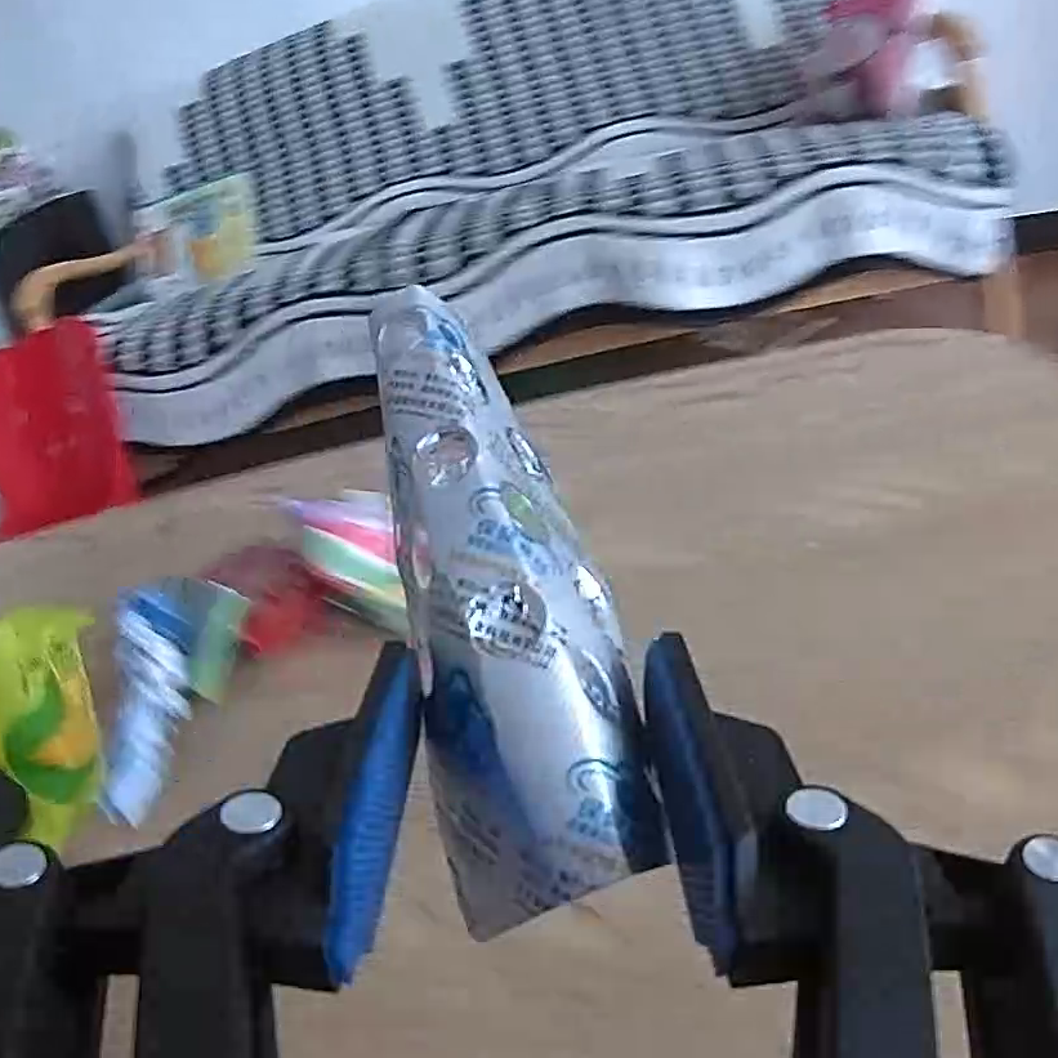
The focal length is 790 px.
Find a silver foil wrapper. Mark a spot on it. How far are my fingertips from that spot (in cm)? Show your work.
Where the fingertips would meet: at (541, 692), depth ≈ 12.9 cm
Silver foil wrapper: at (547, 806), depth ≈ 9.5 cm
Forward = object depth - fingertip depth = 9.5 - 12.9 = -3.4 cm
Right of the fingertips ≈ 0.0 cm
Down from the fingertips ≈ 0.6 cm
Distance = √(forward² + right² + down²) = √((-3.4)² + 0.0² + 0.6²) = 3.5 cm
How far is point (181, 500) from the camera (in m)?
0.61
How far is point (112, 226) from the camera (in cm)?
179.1
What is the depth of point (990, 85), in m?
1.54
